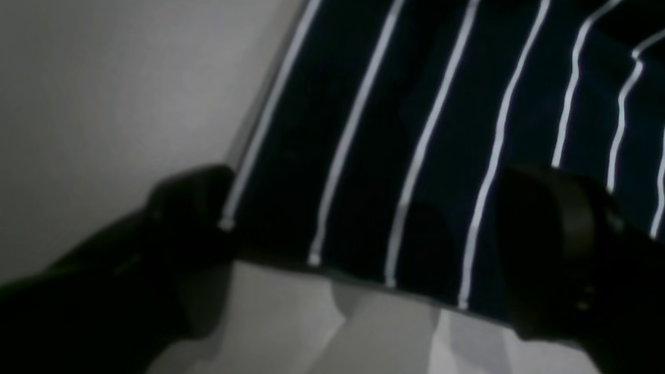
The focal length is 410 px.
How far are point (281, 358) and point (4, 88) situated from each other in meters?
0.098

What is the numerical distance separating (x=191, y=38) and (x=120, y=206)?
0.049 meters

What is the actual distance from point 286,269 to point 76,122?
0.065 meters

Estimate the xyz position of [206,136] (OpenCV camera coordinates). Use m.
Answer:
(-0.034, -0.014, 0.117)

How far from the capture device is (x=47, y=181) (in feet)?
0.352

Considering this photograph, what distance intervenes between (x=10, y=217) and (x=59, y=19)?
51mm

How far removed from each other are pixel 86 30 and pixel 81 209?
0.152 ft

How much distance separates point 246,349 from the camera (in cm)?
11.8

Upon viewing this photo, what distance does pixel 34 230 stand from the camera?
0.346 ft

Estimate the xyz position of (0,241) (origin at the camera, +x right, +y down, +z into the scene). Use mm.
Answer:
(-77, 13, 103)

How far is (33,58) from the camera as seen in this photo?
0.111 metres

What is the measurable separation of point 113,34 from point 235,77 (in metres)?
0.031

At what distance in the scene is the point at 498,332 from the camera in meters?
0.134

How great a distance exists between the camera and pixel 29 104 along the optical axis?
10.9 centimetres

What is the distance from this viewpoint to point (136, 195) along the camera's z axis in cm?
11.2

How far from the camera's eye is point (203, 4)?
122 mm

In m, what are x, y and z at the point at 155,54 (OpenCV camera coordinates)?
(-0.046, -0.035, 0.117)

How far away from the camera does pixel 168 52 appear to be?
118 mm
